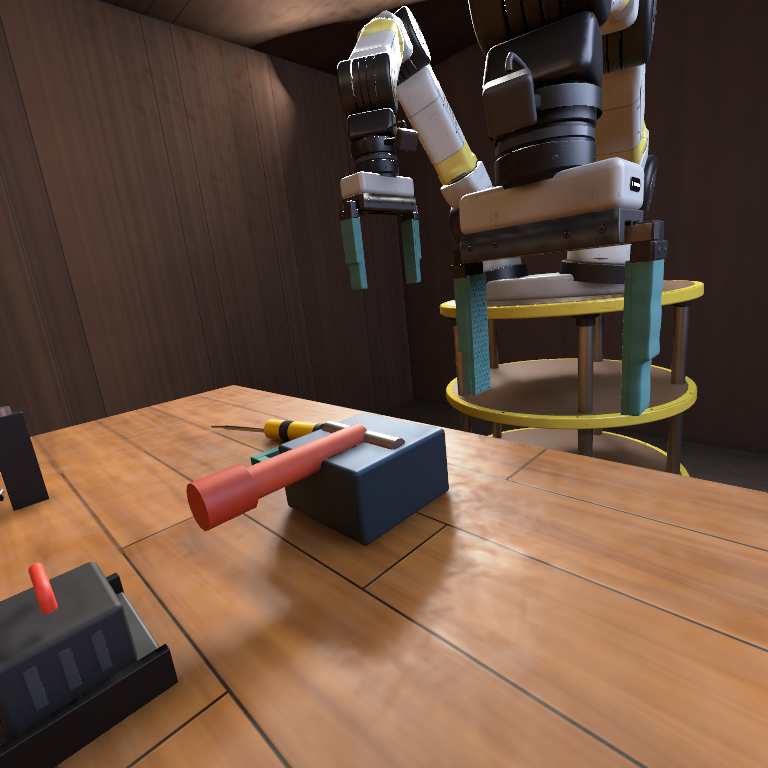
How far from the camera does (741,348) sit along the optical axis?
1.988 m

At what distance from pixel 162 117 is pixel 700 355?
283.0 cm

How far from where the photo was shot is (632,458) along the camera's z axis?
1150 millimetres

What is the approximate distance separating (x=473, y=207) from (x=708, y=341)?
2.310 m

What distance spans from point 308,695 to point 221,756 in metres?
0.055

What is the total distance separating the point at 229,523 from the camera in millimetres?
495

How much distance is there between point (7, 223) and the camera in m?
1.694

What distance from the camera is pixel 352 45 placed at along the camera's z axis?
238.8 cm

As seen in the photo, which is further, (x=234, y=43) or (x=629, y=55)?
(x=234, y=43)

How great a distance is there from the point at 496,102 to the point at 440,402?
10.405ft

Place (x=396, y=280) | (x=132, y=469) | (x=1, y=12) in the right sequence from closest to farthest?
(x=132, y=469)
(x=1, y=12)
(x=396, y=280)

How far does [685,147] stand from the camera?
6.423 ft

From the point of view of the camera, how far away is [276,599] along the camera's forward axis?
364 millimetres

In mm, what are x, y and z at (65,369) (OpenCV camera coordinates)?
(-1381, -63, 1869)

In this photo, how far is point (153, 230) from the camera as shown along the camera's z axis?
2062 mm

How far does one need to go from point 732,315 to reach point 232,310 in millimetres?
2471

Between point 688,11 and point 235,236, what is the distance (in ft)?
7.581

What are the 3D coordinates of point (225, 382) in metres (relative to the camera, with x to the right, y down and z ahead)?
(-0.877, -0.008, 2.384)

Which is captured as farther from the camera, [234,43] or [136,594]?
[234,43]

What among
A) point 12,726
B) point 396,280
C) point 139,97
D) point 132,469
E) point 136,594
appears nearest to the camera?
point 12,726

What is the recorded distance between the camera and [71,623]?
27.0cm

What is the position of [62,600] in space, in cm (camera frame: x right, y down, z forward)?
(-21.8, 14.7, 29.2)

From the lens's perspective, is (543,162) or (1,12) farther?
(1,12)
